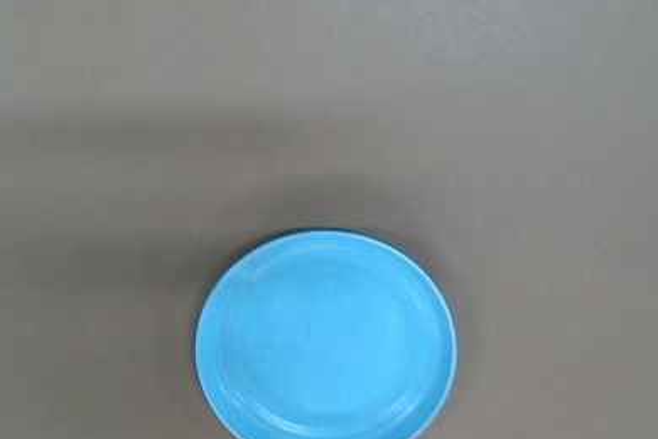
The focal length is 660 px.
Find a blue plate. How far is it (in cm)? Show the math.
Location: (328, 338)
Edges: (196, 350), (456, 350)
Size in pixels = 456 - 196 = 260 px
True size: about 19.7 cm
Depth = focal length * true size / size in pixels = 660 * 19.7 / 260 = 50.0 cm
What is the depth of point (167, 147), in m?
0.477
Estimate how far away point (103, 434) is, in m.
0.539
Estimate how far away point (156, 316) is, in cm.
51.2
